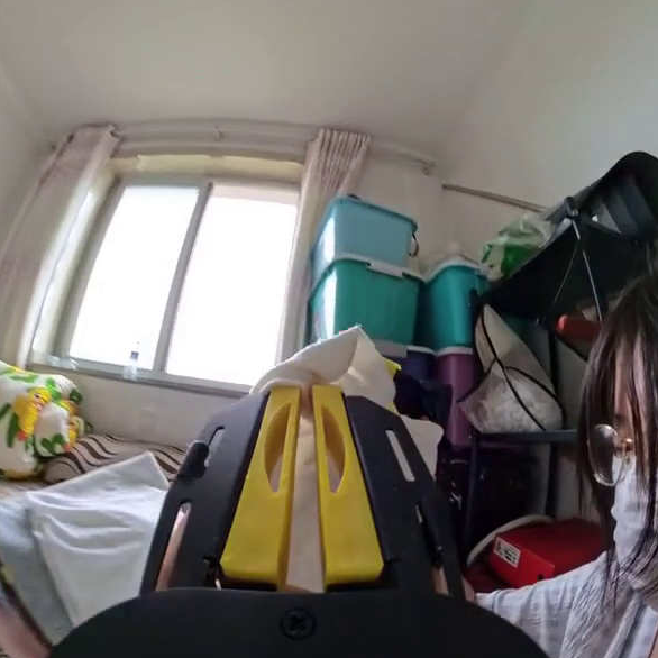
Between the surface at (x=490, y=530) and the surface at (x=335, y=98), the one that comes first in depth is the surface at (x=490, y=530).
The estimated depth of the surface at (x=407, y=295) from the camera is 1148 millimetres.
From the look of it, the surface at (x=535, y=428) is 637 millimetres from the camera.
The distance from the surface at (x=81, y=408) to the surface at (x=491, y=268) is 1790 millimetres.
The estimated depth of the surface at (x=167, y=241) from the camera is 1848 millimetres.
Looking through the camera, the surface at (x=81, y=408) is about 1199 millimetres away.
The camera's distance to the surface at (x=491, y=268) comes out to 880 millimetres.
